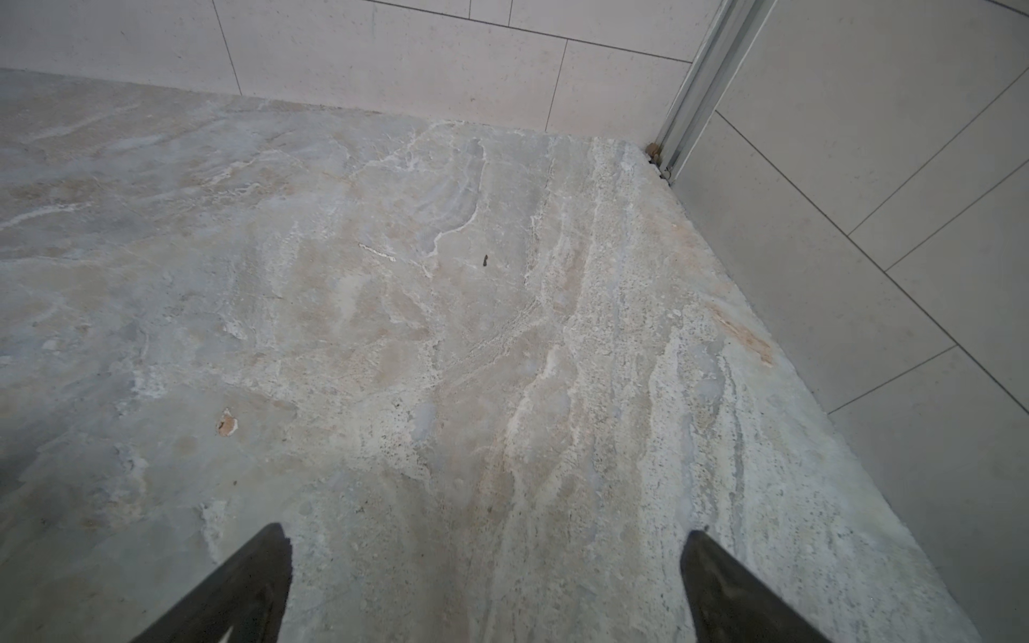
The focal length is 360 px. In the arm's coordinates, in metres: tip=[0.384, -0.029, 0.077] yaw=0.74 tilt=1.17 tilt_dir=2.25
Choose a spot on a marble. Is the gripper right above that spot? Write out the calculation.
Marble: pixel (491, 363)
Going straight down, the gripper lands at: (470, 585)
Gap right in the image ~ 0.006 m
Gap up in the image ~ 0.099 m
Image right, in the arm's axes = (cos(yaw), sin(yaw)) = (cos(0.74), sin(0.74)) = (0.738, 0.674)
Image up, in the arm's axes = (-sin(yaw), cos(yaw)) = (-0.674, 0.738)
Move = gap right * image right + gap up * image up = 0.006 * (0.738, 0.674) + 0.099 * (-0.674, 0.738) = (-0.062, 0.077) m
New position = tip + move = (0.384, -0.029) + (-0.062, 0.077) = (0.322, 0.048) m
Distance to move = sqrt((-0.062)**2 + 0.077**2) = 0.099 m
Lined up (within 0.02 m)? 0.099 >= 0.02, so no
